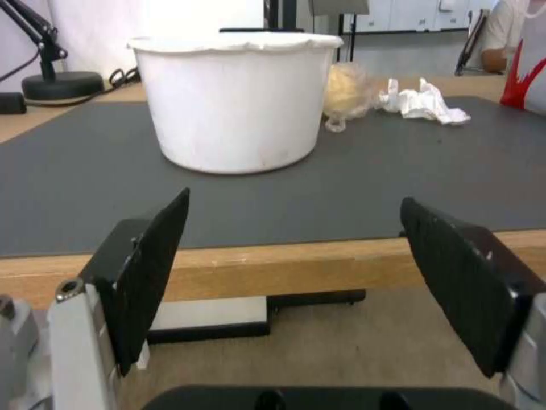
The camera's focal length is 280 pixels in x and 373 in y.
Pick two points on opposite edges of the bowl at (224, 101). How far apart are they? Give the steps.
Physical span ≈ 17.3 cm
Edges: (146, 99), (323, 104)
Span in pixels = √((323 − 146)² + (104 − 99)²) = 177 px
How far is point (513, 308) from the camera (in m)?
0.066
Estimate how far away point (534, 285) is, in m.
0.068
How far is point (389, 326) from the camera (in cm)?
119.1
